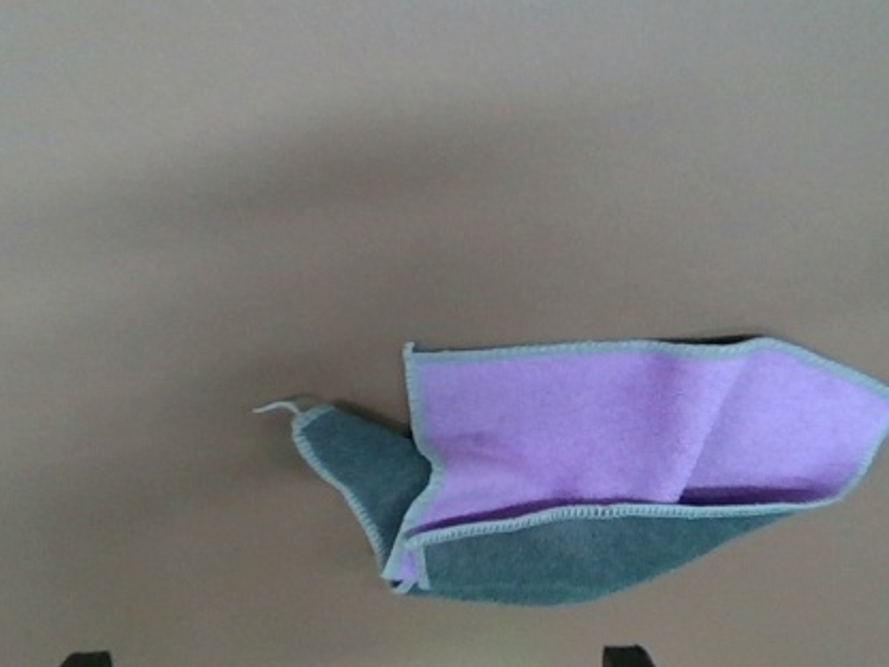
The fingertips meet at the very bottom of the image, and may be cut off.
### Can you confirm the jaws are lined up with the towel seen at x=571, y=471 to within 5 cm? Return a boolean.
false

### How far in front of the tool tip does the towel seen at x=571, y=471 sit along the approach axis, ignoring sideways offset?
approx. 0.221 m

